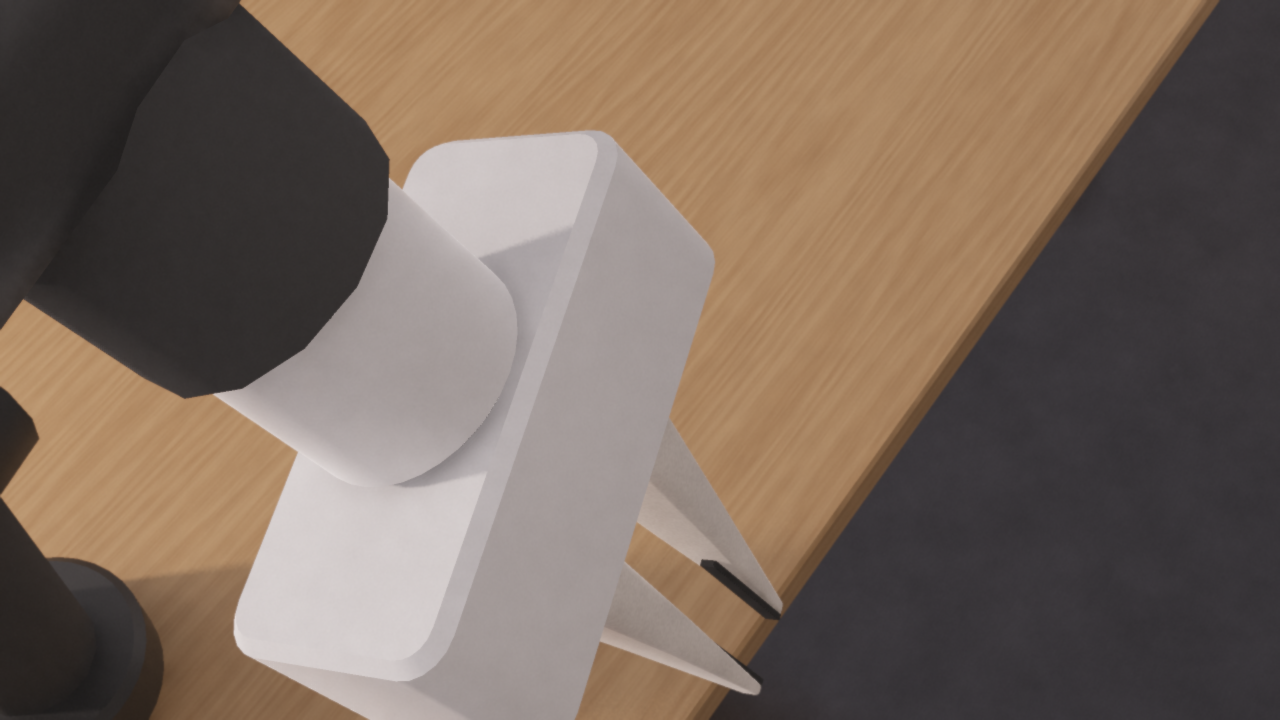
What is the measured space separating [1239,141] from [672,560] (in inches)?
53.51

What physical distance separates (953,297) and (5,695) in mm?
467

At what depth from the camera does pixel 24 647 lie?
669 mm

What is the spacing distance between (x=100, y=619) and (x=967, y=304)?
1.404 feet

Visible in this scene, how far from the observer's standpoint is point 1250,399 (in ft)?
5.678

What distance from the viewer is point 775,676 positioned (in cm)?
159.1

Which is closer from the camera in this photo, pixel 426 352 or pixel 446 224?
pixel 426 352

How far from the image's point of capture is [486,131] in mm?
919

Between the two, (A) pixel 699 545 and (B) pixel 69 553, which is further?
(B) pixel 69 553

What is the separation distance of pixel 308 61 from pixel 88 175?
750 mm

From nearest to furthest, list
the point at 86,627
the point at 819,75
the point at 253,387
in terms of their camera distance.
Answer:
the point at 253,387, the point at 86,627, the point at 819,75

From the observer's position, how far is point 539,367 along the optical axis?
12.05 inches

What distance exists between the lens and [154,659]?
2.420 ft

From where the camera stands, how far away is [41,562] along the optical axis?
0.671 meters

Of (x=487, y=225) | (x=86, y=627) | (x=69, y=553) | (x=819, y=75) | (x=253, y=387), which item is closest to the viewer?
(x=253, y=387)

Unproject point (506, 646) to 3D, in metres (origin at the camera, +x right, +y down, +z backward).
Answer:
(-0.023, 0.050, -0.298)

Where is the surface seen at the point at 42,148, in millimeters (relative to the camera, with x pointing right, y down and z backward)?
(-74, -26, -212)

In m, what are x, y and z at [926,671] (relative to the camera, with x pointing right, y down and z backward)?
(0.265, 0.288, -1.586)

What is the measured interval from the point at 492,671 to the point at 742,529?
0.489 meters

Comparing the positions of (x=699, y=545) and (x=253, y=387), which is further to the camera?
(x=699, y=545)

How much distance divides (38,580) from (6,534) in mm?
36

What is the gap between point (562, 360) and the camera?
1.018 ft

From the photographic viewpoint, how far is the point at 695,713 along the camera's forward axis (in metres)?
0.733
